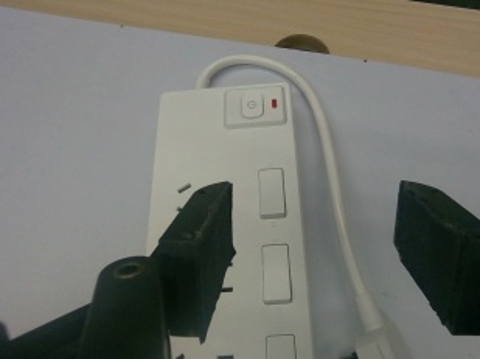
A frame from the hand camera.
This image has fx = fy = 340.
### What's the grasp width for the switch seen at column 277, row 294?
1.3 centimetres

